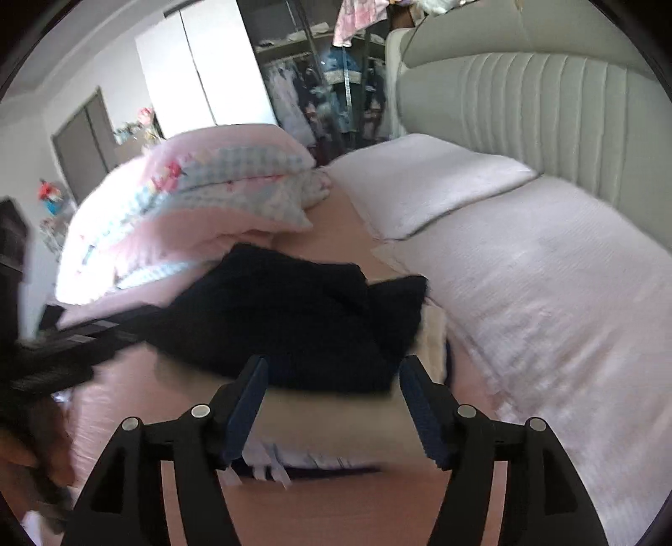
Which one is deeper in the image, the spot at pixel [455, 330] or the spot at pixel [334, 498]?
The spot at pixel [455, 330]

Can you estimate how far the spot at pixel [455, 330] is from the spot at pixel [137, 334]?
Approximately 31.3 cm

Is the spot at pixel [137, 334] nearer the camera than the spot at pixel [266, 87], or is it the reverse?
The spot at pixel [137, 334]

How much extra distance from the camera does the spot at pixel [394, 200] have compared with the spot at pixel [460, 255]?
Approximately 17.0 cm

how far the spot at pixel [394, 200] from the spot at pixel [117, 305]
Approximately 86.3 cm

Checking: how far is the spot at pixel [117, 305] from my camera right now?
Approximately 62.3 cm

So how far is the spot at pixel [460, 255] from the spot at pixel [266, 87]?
Approximately 179.1 cm

